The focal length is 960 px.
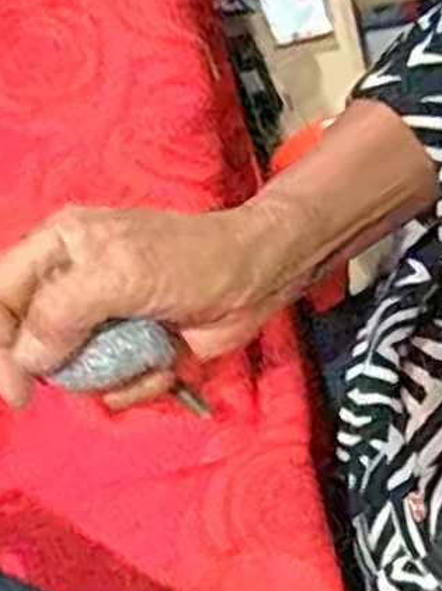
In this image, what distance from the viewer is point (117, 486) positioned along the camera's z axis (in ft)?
1.389

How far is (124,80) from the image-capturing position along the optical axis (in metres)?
0.550

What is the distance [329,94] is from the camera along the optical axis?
0.935m

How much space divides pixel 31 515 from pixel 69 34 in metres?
0.292

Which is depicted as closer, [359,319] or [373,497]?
[373,497]

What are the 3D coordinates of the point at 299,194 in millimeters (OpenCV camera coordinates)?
(31, -39, 374)

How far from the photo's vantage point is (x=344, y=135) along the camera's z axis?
1.299 feet

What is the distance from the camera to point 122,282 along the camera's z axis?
0.329m

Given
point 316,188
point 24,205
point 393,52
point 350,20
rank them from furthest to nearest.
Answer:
point 350,20
point 24,205
point 393,52
point 316,188

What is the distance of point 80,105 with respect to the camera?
0.543 meters

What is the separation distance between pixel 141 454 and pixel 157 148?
0.564 ft

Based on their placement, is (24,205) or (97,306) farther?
(24,205)

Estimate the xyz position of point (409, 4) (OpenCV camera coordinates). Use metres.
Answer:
(0.231, -0.356, 1.175)

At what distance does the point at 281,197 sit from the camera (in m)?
0.370

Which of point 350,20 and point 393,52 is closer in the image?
point 393,52

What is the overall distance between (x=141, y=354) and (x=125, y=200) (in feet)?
0.580

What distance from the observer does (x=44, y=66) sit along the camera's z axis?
561 millimetres

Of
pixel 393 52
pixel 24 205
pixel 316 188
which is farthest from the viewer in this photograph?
pixel 24 205

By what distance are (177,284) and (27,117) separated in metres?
0.243

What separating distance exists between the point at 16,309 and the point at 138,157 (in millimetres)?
189

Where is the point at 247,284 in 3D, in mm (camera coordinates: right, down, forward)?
(10, -4, 354)

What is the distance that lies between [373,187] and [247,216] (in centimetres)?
6.2

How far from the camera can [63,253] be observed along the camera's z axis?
0.351 m
